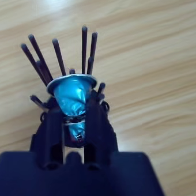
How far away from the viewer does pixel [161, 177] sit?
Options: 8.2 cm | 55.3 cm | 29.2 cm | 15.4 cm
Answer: 29.2 cm
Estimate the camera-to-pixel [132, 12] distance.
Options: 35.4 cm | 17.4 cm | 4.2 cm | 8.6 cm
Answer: 35.4 cm
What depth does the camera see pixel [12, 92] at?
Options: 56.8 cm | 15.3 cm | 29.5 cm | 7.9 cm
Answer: 29.5 cm
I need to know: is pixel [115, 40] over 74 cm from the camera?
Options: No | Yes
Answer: No
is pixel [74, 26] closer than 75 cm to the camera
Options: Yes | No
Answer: Yes
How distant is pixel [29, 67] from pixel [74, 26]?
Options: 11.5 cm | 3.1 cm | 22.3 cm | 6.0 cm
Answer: 11.5 cm
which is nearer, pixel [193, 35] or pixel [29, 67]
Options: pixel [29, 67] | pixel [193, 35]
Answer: pixel [29, 67]
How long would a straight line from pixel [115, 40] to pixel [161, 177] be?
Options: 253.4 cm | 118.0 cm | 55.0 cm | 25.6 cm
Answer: 25.6 cm
